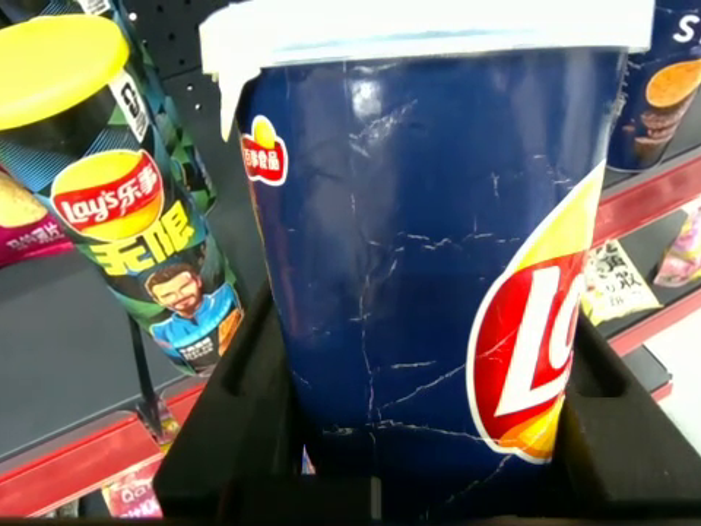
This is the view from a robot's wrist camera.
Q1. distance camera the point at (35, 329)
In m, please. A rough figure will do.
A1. Approximately 0.37m.

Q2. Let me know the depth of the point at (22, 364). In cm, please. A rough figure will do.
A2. Approximately 35cm.

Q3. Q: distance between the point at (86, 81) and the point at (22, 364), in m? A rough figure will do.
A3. Approximately 0.27m.

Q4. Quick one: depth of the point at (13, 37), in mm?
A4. Approximately 200mm.

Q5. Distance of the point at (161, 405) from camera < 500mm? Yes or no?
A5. Yes.

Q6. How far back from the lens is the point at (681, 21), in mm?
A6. Approximately 310mm.

